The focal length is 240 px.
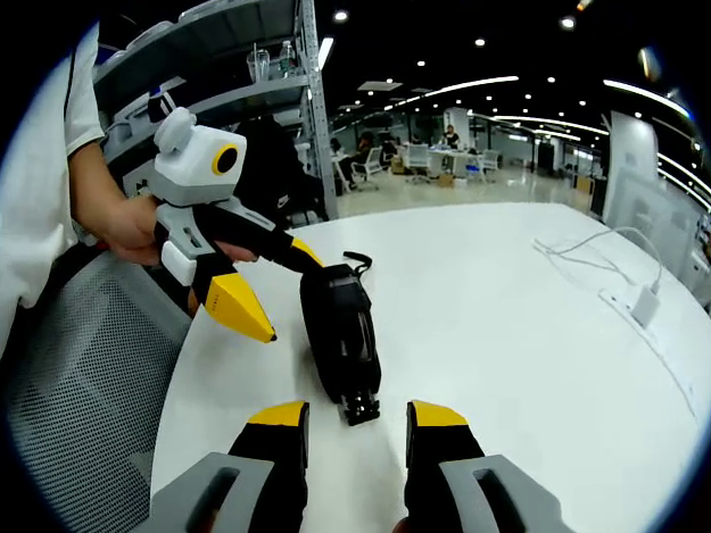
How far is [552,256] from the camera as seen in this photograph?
320mm

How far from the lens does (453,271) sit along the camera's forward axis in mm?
317

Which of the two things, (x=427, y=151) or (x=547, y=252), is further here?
(x=427, y=151)

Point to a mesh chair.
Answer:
(93, 381)

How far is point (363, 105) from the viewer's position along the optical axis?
476.0cm

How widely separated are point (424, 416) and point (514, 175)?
5.43 meters

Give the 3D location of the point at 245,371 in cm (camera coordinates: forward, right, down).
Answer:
(20.6, -11.0, 10.2)

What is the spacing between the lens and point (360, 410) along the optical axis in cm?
15.3

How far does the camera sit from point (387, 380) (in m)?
0.18

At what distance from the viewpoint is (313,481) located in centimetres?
11.0

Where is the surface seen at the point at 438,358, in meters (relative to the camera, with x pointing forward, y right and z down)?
(0.193, 0.074, 0.081)

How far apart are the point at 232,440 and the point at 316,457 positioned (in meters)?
0.07

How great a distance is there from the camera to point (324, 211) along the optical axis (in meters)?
1.12

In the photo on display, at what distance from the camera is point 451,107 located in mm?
4377

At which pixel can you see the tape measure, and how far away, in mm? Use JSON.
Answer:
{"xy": [341, 330], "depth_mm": 159}

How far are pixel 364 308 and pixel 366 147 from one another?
544.5 centimetres

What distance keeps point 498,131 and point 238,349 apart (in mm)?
6170

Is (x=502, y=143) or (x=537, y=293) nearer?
(x=537, y=293)

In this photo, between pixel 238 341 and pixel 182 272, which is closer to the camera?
pixel 182 272
